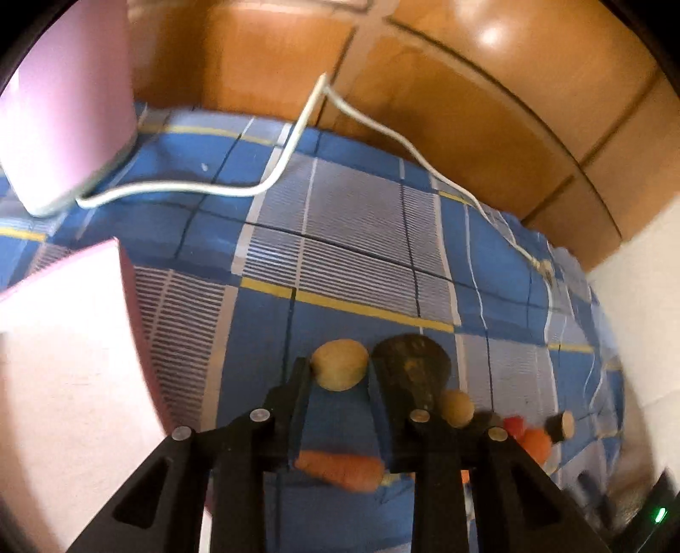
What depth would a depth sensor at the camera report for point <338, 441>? 0.126m
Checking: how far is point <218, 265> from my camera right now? 0.145m
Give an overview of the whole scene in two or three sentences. A black gripper reaches over a table where a carrot and several roundish items that look like produce are lying. A pink container stands at the upper left with a white cable running from beside it, and a pale, pink-edged object is at the lower left. Behind the table is a shiny brown panelled surface.
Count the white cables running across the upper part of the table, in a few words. One white cable
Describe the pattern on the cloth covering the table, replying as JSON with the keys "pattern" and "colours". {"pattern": "plaid with stripes", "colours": ["blue", "grey", "white", "yellow", "black"]}
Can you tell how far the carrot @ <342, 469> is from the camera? 0.106m
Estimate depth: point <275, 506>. 0.097m
